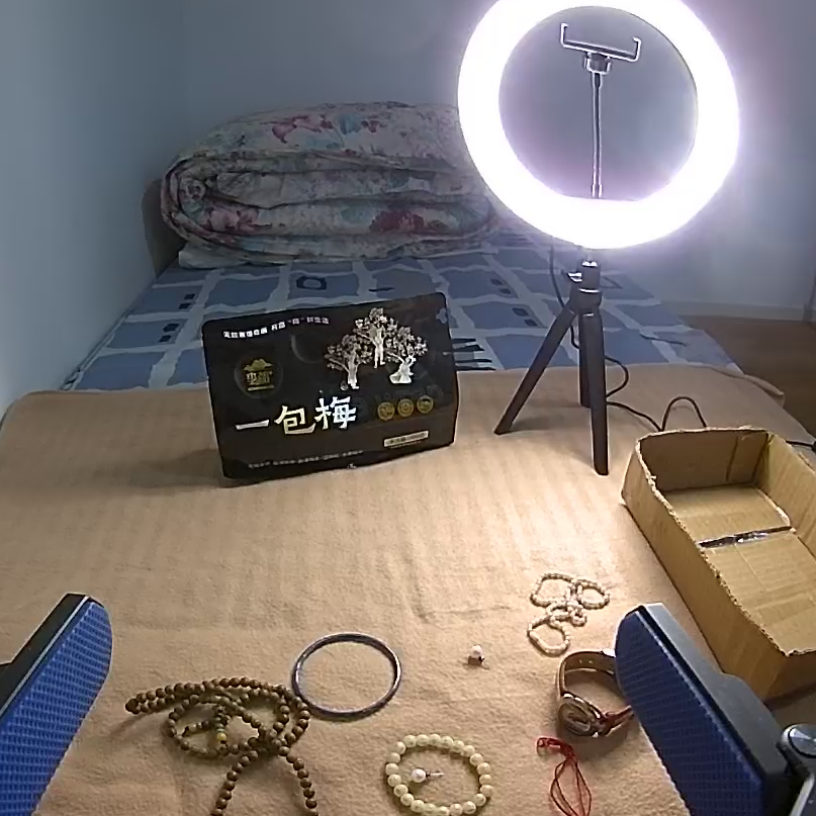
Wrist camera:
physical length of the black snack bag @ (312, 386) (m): 0.23
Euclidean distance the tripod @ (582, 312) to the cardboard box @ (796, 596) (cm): 33
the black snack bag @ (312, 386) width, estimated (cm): 15
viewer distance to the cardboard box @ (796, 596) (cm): 40
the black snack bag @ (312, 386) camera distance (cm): 57
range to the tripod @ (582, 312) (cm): 57
